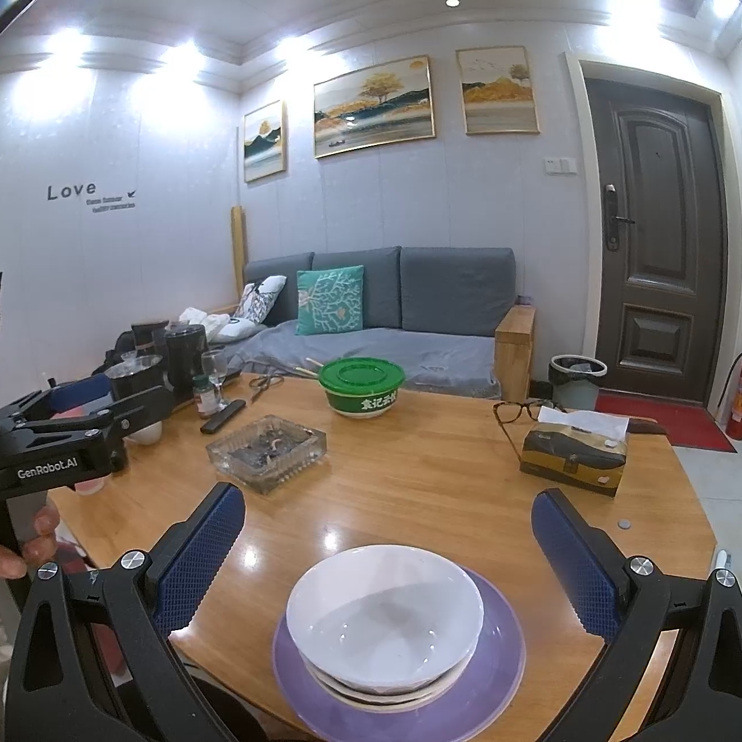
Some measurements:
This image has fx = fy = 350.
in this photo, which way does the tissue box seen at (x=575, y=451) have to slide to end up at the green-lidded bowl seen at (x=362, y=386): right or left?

left

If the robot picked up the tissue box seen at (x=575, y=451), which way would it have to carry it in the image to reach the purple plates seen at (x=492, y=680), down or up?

down

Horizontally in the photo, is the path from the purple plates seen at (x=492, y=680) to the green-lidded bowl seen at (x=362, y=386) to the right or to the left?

left

